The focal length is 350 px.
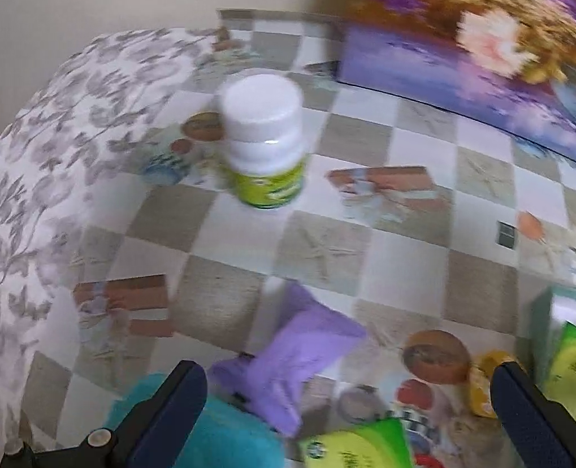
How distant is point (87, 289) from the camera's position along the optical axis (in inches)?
10.06

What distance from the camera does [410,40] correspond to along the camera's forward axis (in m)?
0.30

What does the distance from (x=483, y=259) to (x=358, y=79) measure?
0.764ft

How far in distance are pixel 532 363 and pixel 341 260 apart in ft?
0.56

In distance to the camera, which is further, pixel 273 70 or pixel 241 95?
pixel 273 70

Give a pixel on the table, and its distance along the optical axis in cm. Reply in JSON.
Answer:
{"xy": [376, 229], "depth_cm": 27.0}

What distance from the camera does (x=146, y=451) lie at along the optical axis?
69 mm

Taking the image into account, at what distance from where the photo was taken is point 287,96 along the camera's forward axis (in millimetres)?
203

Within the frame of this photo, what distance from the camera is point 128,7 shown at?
0.45 meters

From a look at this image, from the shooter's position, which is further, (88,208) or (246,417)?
(88,208)

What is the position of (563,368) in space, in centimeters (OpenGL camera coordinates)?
(19.5, -9.5, -17.7)

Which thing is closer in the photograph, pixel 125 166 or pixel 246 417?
pixel 246 417

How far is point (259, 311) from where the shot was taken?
0.793ft

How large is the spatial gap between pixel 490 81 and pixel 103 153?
0.41 metres

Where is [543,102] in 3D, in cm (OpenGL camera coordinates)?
(26.8, 15.4, -28.3)

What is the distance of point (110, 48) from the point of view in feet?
1.49

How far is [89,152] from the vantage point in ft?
1.10

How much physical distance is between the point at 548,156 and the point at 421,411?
1.047 feet
